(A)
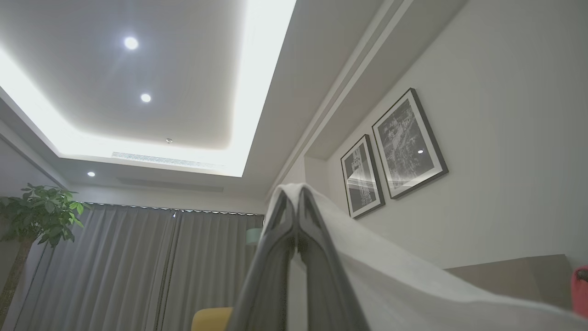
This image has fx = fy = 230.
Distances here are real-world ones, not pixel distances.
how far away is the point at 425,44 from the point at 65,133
12.3ft
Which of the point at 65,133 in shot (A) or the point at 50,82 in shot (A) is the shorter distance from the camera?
the point at 50,82 in shot (A)
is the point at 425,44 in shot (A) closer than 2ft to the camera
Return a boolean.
false
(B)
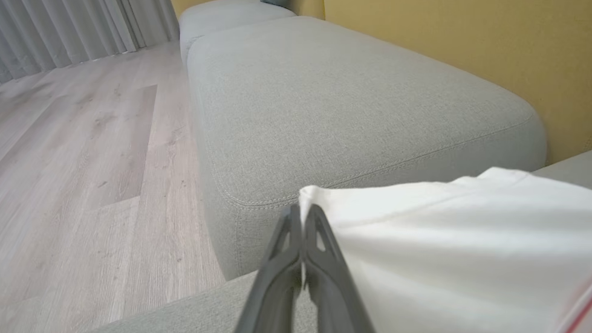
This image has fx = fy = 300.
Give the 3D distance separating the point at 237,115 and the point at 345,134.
0.7ft
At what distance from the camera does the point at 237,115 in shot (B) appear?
1.7ft
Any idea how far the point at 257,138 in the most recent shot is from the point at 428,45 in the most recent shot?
1.8ft
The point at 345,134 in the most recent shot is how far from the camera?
1.4ft
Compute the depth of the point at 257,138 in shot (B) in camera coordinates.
1.5ft
